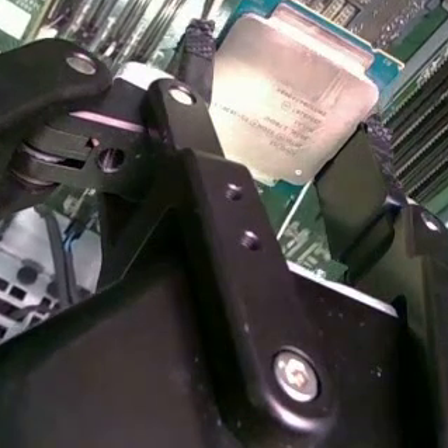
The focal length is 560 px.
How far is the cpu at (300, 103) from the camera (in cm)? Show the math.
Real size ≈ 4.2 cm
Endpoints: (216, 53), (350, 133)
Size in the image = sqrt((350 - 216)^2 + (133 - 53)^2) = 156 px
Depth = focal length * real size / size in the image = 560 * 4.2 / 156 = 15.1 cm
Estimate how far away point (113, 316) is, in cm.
6.5
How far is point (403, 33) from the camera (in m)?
0.193
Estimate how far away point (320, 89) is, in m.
0.142
